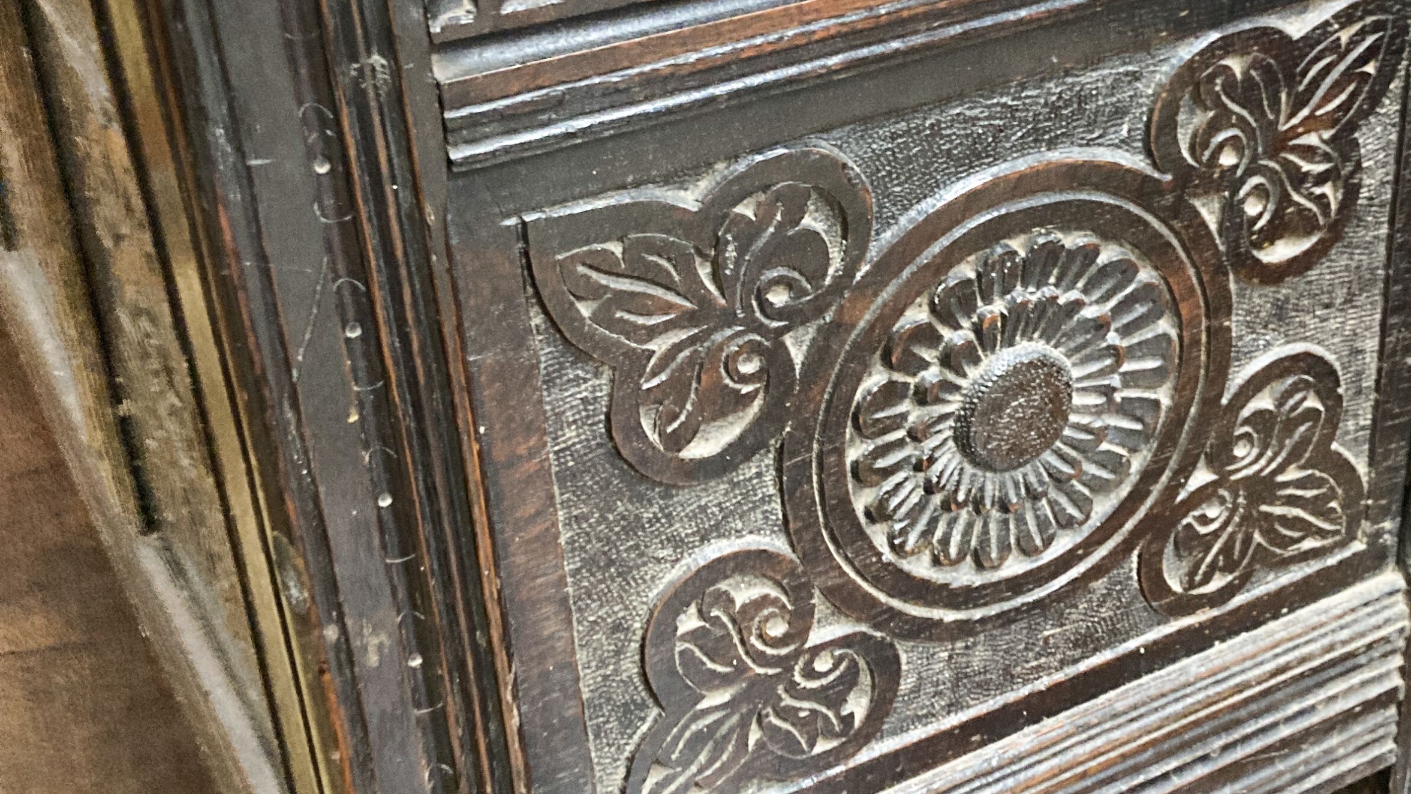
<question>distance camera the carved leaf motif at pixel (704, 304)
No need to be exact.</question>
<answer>approx. 90 centimeters</answer>
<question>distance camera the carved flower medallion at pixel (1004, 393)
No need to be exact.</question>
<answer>approx. 98 centimeters</answer>
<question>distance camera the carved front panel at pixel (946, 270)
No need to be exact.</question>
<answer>approx. 95 centimeters</answer>
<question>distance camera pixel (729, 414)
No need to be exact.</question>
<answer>approx. 93 centimeters</answer>
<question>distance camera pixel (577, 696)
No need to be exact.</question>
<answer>approx. 94 centimeters</answer>
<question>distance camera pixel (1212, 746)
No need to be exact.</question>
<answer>approx. 110 centimeters</answer>
